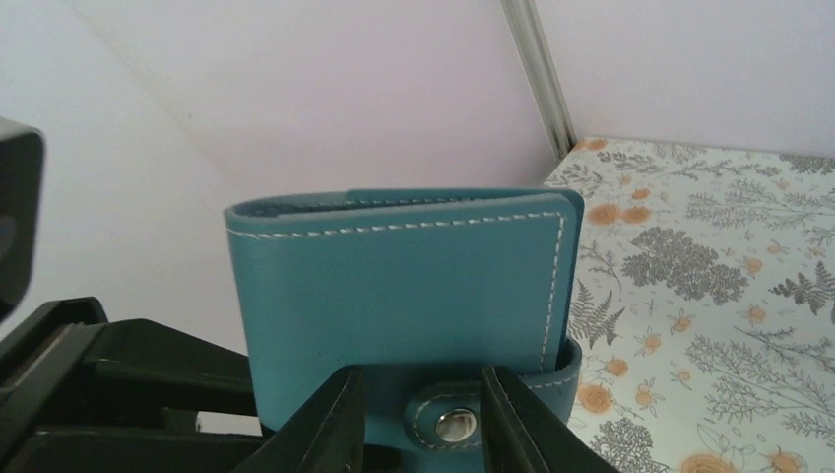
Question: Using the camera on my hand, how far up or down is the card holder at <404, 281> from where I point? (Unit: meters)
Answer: 0.027 meters up

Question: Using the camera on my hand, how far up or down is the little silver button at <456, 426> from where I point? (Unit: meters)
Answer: 0.010 meters down

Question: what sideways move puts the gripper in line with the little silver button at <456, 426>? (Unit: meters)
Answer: 0.007 meters right

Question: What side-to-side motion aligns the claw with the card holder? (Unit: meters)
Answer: 0.005 meters left

